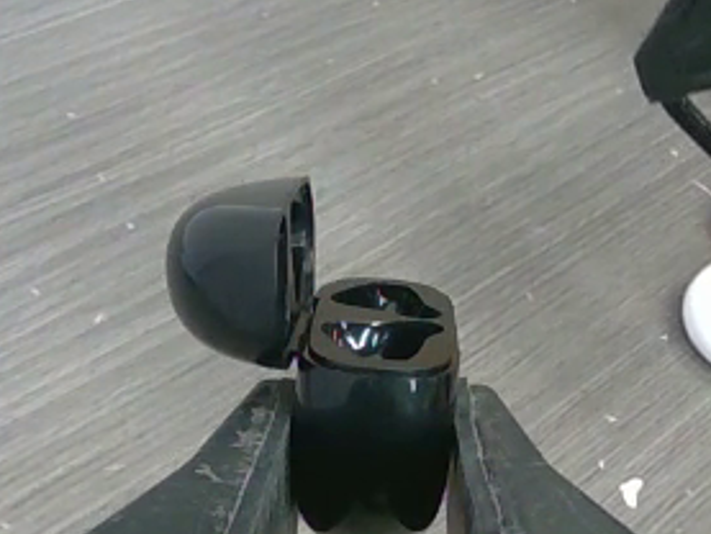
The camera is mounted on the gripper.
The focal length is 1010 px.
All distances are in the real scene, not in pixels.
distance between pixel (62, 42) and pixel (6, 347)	15.6 centimetres
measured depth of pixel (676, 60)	23.4 centimetres
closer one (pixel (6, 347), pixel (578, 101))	pixel (6, 347)
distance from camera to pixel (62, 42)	42.6 centimetres
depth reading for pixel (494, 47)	46.2 centimetres
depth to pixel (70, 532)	28.9 centimetres
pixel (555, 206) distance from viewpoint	40.0 centimetres
